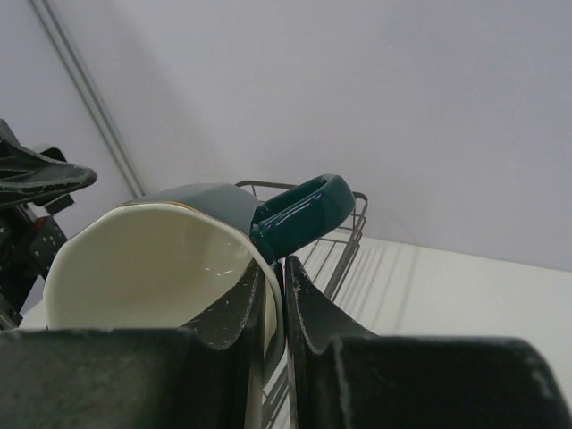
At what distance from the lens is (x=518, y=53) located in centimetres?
36.7

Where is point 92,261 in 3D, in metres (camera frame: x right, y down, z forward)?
(-0.071, 0.016, 0.128)

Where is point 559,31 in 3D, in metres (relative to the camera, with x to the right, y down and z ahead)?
(0.269, -0.183, 0.343)

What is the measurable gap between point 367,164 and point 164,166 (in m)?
0.468

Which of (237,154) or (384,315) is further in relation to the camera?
(237,154)

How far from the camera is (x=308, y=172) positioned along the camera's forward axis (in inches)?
23.65

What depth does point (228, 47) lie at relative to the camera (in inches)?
20.70

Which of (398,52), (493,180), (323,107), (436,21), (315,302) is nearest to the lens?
(315,302)

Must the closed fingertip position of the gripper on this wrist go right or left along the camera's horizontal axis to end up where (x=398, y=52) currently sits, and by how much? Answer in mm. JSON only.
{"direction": "right", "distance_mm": 140}

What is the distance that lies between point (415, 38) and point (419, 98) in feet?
0.234

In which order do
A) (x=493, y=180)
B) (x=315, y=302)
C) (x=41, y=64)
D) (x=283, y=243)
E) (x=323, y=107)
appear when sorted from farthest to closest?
(x=41, y=64), (x=323, y=107), (x=493, y=180), (x=283, y=243), (x=315, y=302)

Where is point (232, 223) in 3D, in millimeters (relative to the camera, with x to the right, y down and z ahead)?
(-18, 2, 117)

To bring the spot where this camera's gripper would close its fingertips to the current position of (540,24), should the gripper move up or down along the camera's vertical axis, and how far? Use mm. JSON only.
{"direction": "up", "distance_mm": 212}

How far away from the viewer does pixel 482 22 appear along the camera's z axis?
1.201 ft

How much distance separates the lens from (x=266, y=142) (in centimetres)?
60.4

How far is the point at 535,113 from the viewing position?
39.2cm

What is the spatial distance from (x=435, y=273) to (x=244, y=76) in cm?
42.1

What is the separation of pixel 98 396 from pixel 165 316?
13.7 cm

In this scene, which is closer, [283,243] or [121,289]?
[283,243]

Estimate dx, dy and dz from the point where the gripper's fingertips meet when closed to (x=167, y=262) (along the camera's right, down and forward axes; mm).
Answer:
(-50, 0, 10)

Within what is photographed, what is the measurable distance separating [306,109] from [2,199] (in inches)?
16.73

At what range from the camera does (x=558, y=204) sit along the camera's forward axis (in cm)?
43.8

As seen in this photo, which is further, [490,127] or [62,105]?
[62,105]

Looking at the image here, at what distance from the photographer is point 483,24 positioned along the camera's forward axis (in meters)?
0.366

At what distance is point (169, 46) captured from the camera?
1.887 feet

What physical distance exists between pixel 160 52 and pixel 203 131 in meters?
0.150

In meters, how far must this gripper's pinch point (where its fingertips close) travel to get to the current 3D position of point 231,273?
0.033
